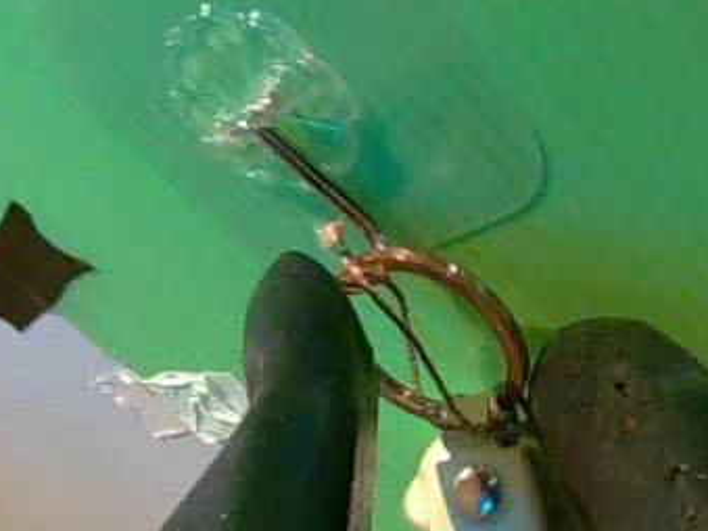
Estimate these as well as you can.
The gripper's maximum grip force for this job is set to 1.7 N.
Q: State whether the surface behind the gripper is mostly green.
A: Yes, most of the surface is green.
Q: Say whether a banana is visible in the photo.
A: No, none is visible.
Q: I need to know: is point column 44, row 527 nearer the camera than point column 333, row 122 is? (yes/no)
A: no
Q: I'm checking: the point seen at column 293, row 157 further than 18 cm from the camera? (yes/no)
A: no
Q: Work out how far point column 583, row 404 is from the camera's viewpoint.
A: 9 cm from the camera.
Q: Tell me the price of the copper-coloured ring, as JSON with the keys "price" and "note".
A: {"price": null, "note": "The price can't be told from the photo."}
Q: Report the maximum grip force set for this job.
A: The maximum grip force is set to 1.7 N.
